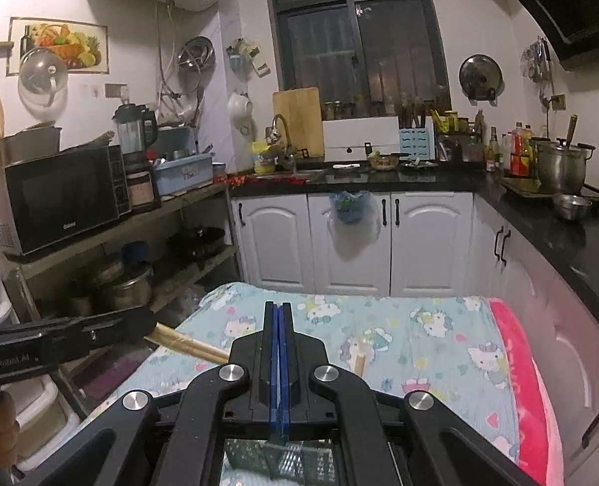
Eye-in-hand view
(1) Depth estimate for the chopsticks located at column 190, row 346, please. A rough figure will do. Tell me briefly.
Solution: Close to 0.16m.
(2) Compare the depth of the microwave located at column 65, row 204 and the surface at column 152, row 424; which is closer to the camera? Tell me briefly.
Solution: That would be the surface at column 152, row 424.
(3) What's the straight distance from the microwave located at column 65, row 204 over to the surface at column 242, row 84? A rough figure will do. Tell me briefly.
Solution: Approximately 1.53m.
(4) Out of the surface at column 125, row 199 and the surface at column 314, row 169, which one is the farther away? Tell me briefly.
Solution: Probably the surface at column 314, row 169.
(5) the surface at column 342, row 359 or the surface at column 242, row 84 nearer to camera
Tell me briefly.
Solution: The surface at column 342, row 359 is closer to the camera.
